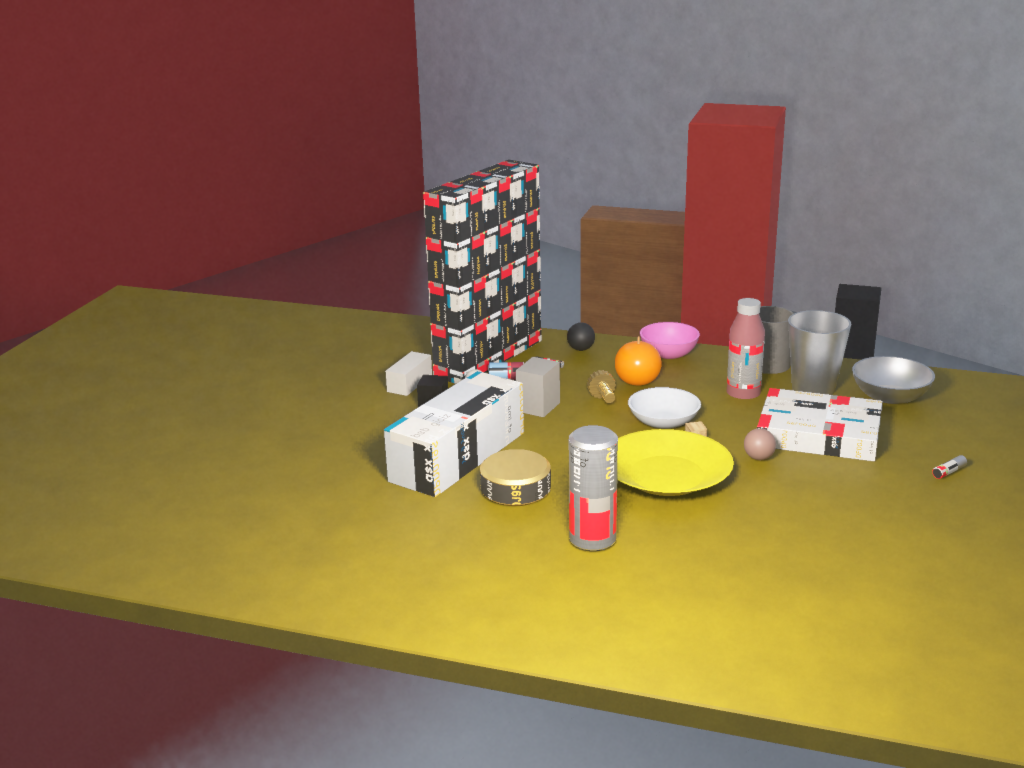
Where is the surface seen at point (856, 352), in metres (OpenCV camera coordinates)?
(1.055, -0.096, 3.777)

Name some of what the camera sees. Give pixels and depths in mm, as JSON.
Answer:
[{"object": "bowl", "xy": [664, 407], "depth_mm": 1674}, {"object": "bolt", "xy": [602, 385], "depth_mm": 1695}]

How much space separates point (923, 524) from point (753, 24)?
3.11 metres

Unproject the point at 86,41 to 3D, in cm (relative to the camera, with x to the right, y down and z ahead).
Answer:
(-147.2, -118.5, 426.9)

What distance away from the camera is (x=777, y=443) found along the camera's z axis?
5.146 feet

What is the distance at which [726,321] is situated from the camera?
3566mm

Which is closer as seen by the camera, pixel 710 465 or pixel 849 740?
pixel 849 740

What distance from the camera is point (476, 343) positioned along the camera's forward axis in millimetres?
1764

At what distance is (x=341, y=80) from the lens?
5.12 meters

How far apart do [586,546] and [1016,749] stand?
0.48 metres

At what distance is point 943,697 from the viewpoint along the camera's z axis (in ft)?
3.73

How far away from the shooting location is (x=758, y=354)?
1.68 metres

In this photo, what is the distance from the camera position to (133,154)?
4.52m

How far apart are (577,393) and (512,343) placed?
15.9 centimetres

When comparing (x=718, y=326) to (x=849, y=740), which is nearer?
(x=849, y=740)

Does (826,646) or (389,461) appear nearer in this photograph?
(826,646)

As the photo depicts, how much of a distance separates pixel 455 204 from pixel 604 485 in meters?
0.50

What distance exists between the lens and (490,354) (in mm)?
1799
